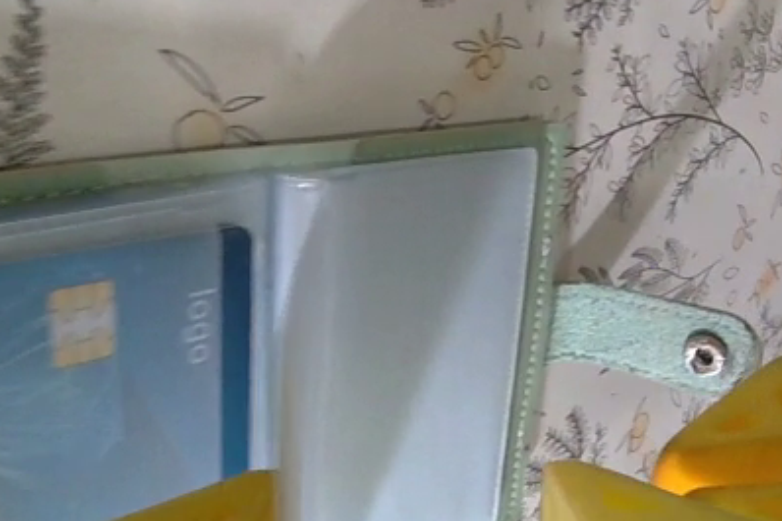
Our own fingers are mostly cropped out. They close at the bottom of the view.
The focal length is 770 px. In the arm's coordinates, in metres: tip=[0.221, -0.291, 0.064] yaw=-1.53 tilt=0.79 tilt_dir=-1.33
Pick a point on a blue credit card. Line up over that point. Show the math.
Blue credit card: pixel (30, 400)
Spot straight below the gripper: (239, 387)
Gap right in the picture ≈ -0.031 m
Gap up in the picture ≈ 0.010 m
Picture right, in the arm's axes = (cos(yaw), sin(yaw)) = (cos(-1.53), sin(-1.53)) = (0.041, -0.999)
Picture up, in the arm's axes = (-sin(yaw), cos(yaw)) = (0.999, 0.041)
Move = gap right · picture right + gap up · picture up = -0.031 · (0.041, -0.999) + 0.010 · (0.999, 0.041) = (0.009, 0.031) m
Goal = tip + move = (0.221, -0.291) + (0.009, 0.031) = (0.230, -0.260) m
Distance to move = √(0.009² + 0.031²) = 0.032 m
Lined up to begin with (within 0.02 m)? 0.032 ≥ 0.02, so no
